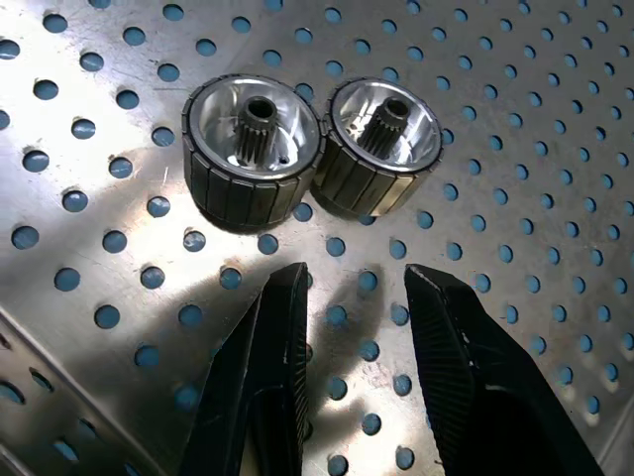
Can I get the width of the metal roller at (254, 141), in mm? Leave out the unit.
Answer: 35
